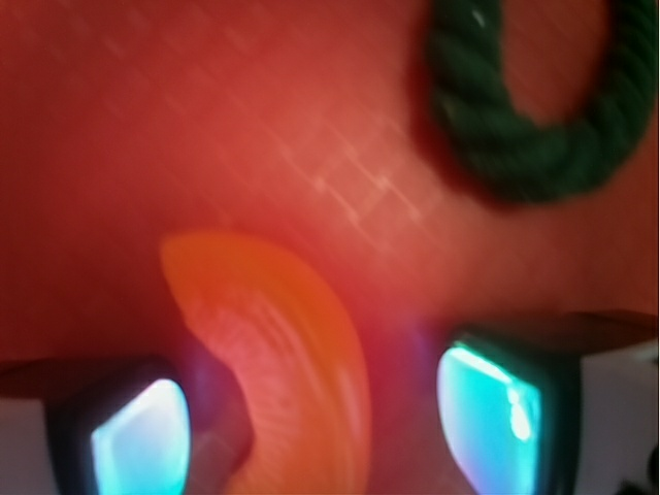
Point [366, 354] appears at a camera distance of 6.3cm.
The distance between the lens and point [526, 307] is 6.4cm.
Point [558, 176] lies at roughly 5.6cm from the camera.
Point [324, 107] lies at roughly 6.0cm from the camera.
